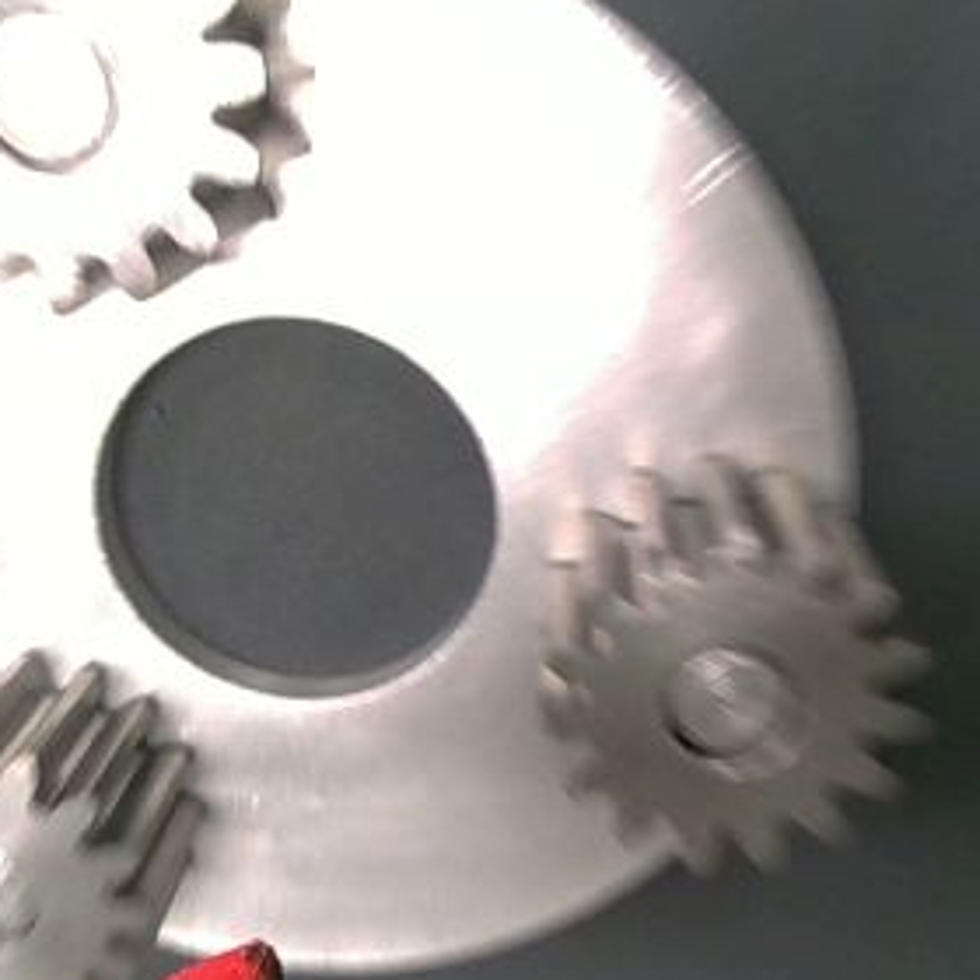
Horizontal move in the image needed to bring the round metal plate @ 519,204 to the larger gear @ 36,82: left.
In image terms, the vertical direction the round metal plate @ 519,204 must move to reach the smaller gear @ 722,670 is down.
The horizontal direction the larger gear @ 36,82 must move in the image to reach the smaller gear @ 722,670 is right.
